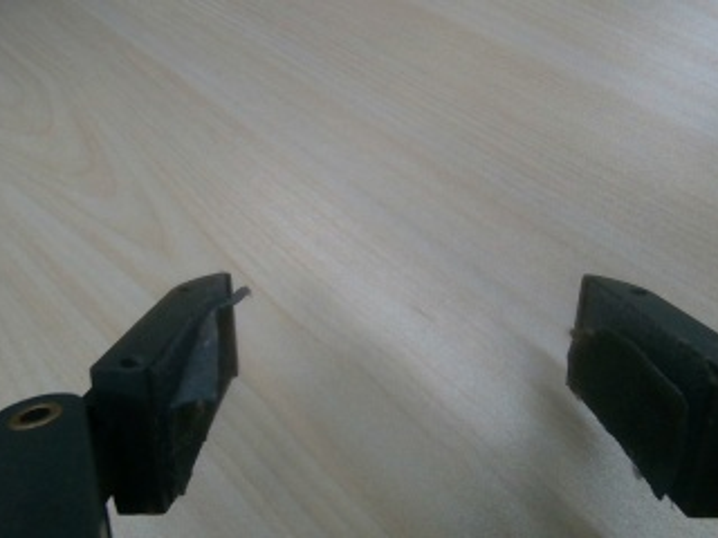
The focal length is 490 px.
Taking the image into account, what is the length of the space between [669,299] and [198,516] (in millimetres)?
128

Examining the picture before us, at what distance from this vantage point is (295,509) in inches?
4.42

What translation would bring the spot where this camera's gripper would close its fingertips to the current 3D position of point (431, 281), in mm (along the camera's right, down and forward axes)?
(11, -3, 22)

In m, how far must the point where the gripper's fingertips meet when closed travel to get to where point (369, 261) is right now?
0.028

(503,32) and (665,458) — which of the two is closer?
(665,458)

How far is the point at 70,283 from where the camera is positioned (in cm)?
14.7

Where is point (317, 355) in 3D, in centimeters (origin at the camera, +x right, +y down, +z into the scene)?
(-1.1, 2.3, 12.8)

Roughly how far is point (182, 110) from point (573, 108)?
13.3cm

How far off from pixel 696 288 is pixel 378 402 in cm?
8.7

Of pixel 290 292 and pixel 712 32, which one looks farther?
pixel 712 32

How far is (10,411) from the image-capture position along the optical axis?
6.2cm

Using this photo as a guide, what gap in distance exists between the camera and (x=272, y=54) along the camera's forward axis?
0.182 meters

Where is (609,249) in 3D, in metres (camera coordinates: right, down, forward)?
(0.068, -0.005, 0.132)

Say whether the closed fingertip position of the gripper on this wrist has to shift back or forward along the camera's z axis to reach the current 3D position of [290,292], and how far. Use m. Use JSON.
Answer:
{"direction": "forward", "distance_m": 0.025}

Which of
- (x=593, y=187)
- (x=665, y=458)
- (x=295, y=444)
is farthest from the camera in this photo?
(x=593, y=187)

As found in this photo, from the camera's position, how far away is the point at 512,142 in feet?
0.498

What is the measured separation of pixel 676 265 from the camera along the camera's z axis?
0.128 m

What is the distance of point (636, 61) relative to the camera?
16.1cm

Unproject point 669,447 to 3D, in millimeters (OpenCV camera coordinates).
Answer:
(45, 26, 71)

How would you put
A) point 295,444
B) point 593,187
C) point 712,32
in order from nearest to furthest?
point 295,444 < point 593,187 < point 712,32

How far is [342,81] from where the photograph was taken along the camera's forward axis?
172 millimetres

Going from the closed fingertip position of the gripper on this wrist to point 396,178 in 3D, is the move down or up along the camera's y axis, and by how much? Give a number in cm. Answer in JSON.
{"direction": "up", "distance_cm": 3.4}

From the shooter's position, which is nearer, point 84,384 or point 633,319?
point 633,319

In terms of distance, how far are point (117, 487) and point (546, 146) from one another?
5.52 inches

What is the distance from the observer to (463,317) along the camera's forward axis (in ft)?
0.421

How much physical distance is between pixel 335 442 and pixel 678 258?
4.00 inches

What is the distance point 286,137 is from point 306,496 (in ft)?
0.359
